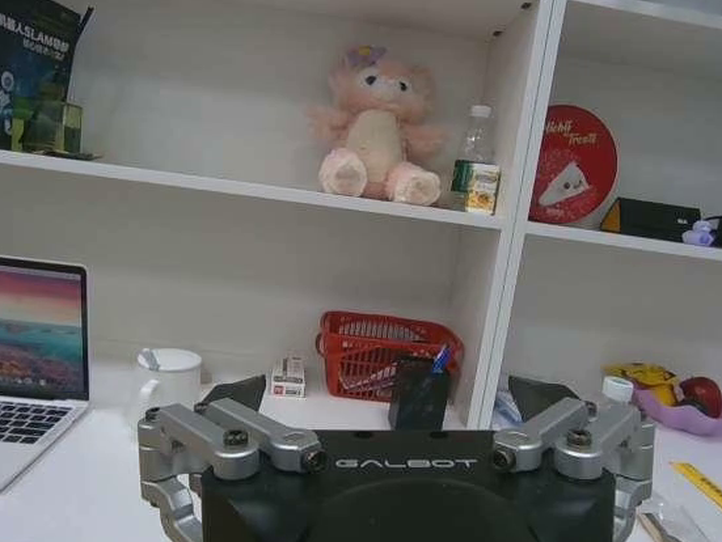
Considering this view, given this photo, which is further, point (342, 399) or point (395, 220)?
point (395, 220)

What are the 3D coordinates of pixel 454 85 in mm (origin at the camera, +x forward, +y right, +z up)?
(975, 178, 355)

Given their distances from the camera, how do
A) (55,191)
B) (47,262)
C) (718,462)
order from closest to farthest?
(47,262) < (718,462) < (55,191)

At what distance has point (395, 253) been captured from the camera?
3.365ft

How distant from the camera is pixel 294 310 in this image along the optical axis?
103.2 centimetres

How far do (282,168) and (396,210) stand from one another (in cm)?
31.5

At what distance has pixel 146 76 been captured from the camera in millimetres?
942

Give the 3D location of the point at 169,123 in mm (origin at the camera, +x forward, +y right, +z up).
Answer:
(959, -359, 277)

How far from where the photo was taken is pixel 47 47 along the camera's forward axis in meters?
0.867

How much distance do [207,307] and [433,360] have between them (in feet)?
1.538

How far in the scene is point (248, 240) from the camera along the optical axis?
1.004m

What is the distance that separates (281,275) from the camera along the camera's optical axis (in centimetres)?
101.9

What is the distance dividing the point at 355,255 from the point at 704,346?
30.83 inches

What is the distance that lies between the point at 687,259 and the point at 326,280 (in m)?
0.754

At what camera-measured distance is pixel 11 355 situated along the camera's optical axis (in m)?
0.692

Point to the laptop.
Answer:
(9, 369)

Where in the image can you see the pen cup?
[418,394]

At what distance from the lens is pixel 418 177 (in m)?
0.797

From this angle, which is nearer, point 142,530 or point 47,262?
point 142,530
